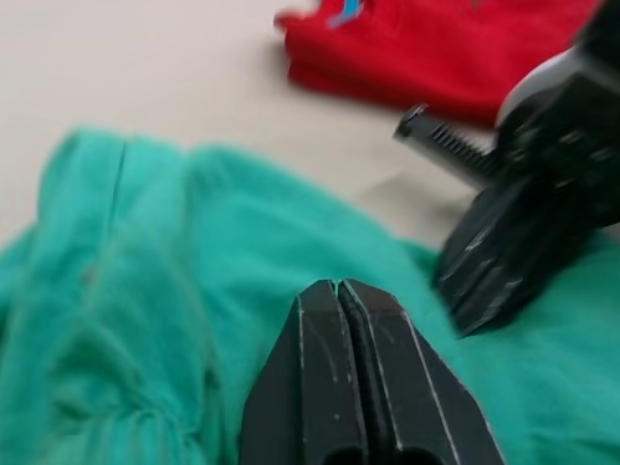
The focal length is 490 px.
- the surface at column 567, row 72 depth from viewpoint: 15.9 centimetres
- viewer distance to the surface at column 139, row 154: 13.3 centimetres
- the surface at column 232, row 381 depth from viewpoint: 8.7 centimetres
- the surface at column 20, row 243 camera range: 11.7 centimetres
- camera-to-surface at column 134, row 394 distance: 7.2 centimetres
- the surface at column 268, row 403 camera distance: 6.2 centimetres
